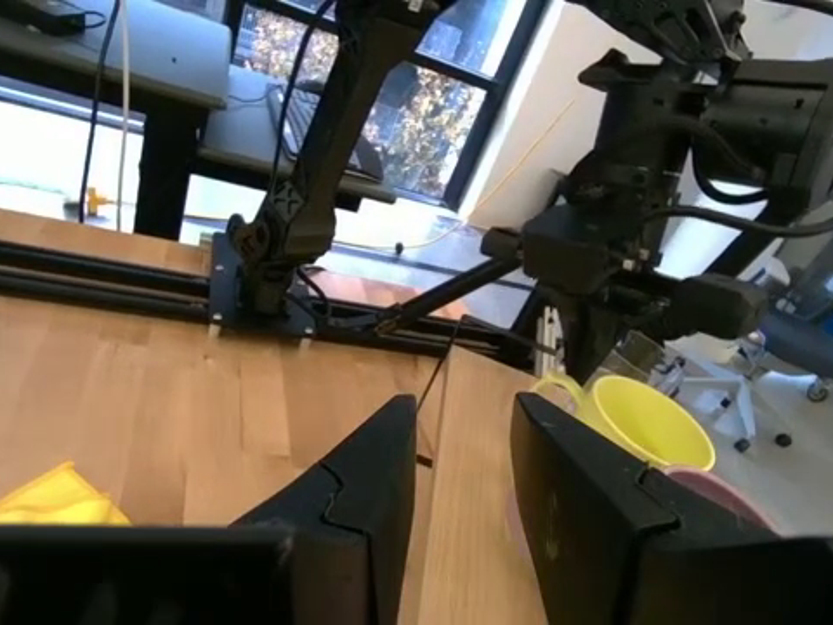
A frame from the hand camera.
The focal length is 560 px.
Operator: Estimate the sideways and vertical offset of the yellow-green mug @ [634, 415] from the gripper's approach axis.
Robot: Right 14.5 centimeters, then down 14.4 centimeters.
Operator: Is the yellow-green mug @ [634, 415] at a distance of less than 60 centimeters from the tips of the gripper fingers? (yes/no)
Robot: Yes.
